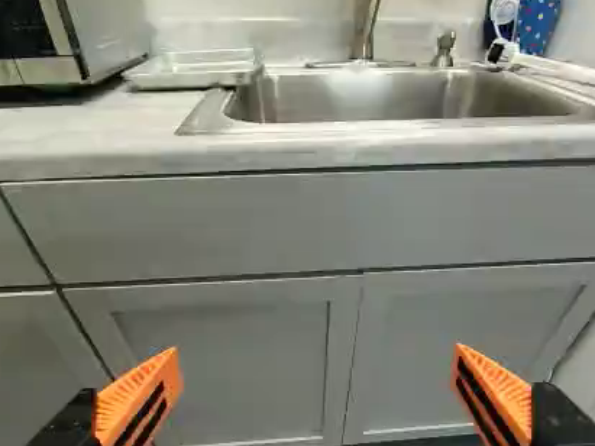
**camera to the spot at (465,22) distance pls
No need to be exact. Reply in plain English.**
0.91 meters from the camera.

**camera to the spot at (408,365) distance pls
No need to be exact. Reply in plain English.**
0.65 meters from the camera.

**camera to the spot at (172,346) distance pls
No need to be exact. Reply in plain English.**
0.58 meters from the camera.

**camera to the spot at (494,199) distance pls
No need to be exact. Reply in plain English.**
0.47 meters from the camera.

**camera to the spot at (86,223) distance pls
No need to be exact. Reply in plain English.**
0.46 meters from the camera.

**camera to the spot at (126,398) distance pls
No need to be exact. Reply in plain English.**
0.13 meters from the camera.

